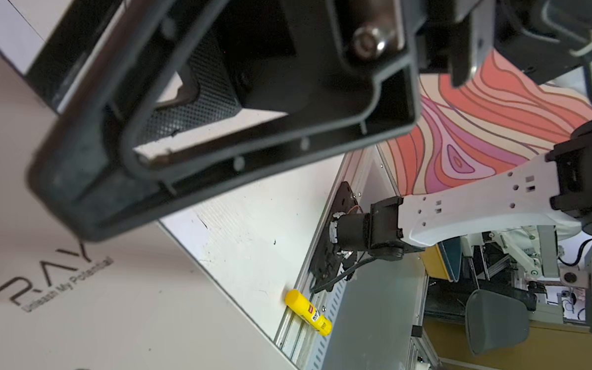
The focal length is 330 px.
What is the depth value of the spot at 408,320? 88.6cm.
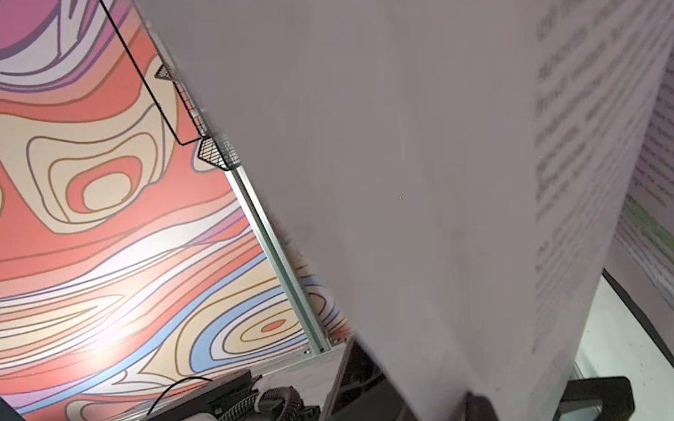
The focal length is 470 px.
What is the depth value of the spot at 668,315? 20.9cm.
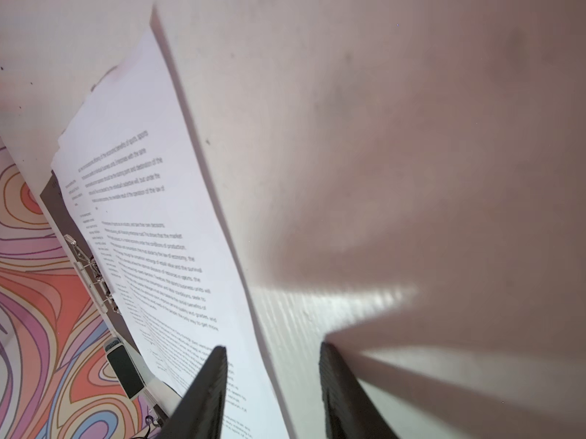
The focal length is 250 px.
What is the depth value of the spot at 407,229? 6.1cm.
